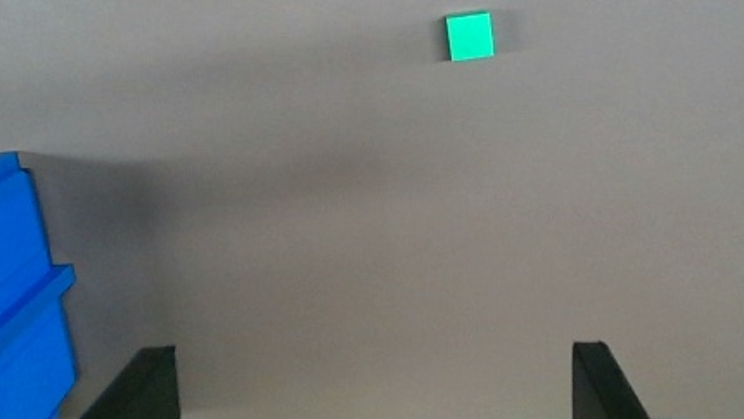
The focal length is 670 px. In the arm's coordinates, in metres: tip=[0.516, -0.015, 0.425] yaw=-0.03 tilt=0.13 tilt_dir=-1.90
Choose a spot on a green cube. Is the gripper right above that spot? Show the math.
Green cube: at (469, 30)
Spot straight below the gripper: (421, 63)
Error right in the picture ≈ 0.040 m
Error up in the picture ≈ 0.031 m
Picture right, in the arm's axes = (cos(yaw), sin(yaw)) = (cos(-0.03), sin(-0.03)) = (1.000, -0.030)
Picture up, in the arm's axes = (-sin(yaw), cos(yaw)) = (0.030, 1.000)
Move = error right × picture right + error up × picture up = 0.040 × (1.000, -0.030) + 0.031 × (0.030, 1.000) = (0.041, 0.030) m
Goal = tip + move = (0.516, -0.015) + (0.041, 0.030) = (0.557, 0.015) m
Distance to move = √(0.041² + 0.030²) = 0.051 m
Lined up (within 0.02 m)? 0.051 ≥ 0.02, so no
